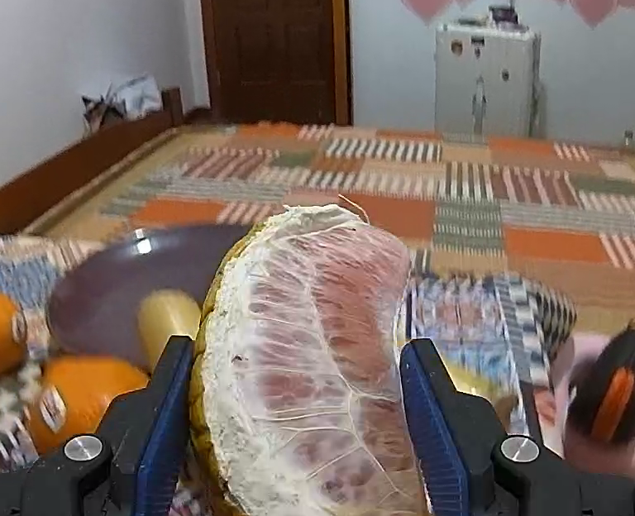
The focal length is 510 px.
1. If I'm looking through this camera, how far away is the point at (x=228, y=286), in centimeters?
12 centimeters.
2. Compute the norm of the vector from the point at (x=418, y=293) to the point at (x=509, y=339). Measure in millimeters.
80 millimeters.
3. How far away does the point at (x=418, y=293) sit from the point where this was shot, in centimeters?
37 centimeters.
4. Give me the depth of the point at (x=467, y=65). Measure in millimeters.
1652 millimeters.
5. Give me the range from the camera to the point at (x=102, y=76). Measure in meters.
2.03 meters.
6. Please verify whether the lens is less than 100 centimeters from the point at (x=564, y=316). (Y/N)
Y.
